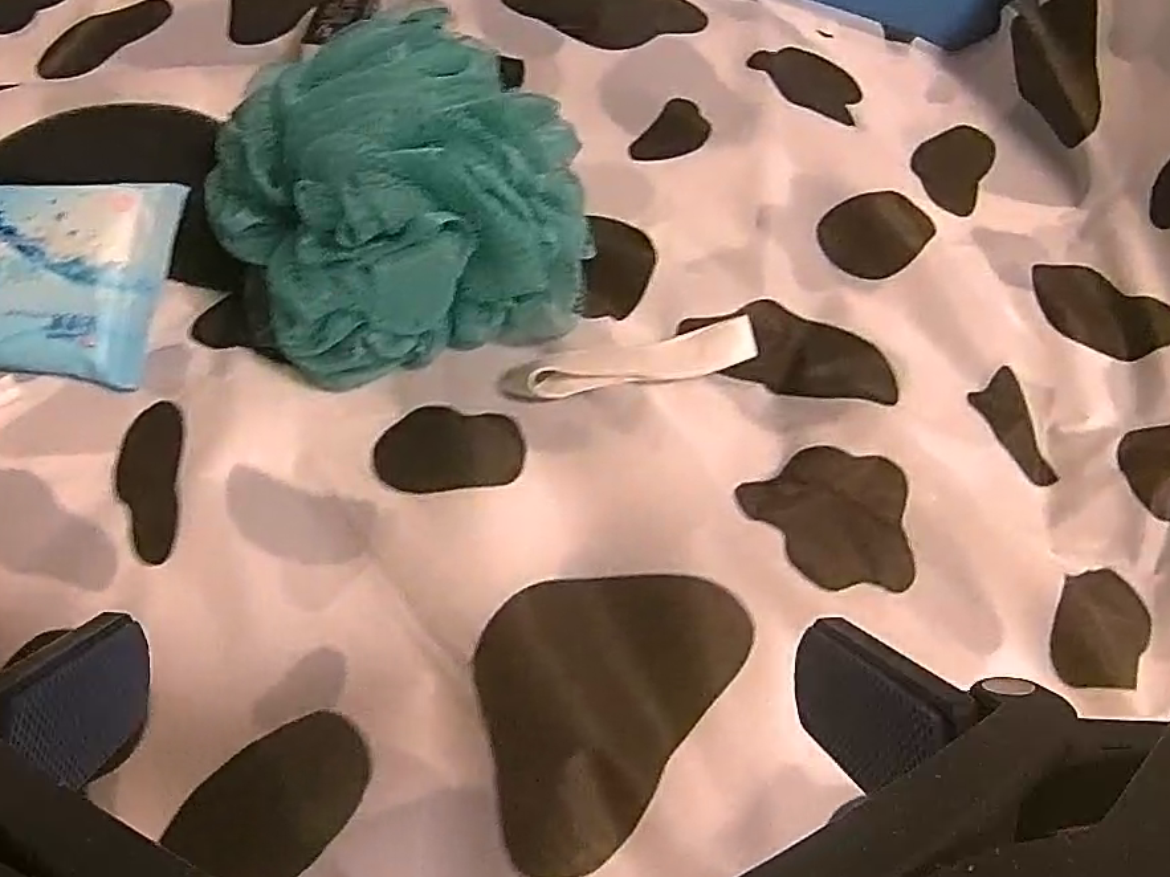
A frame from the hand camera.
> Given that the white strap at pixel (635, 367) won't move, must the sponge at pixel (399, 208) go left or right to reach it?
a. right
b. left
a
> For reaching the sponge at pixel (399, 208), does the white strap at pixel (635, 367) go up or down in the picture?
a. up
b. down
a
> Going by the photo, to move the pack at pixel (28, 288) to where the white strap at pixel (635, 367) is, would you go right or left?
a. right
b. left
a
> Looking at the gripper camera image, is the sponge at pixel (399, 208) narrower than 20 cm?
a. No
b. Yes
b
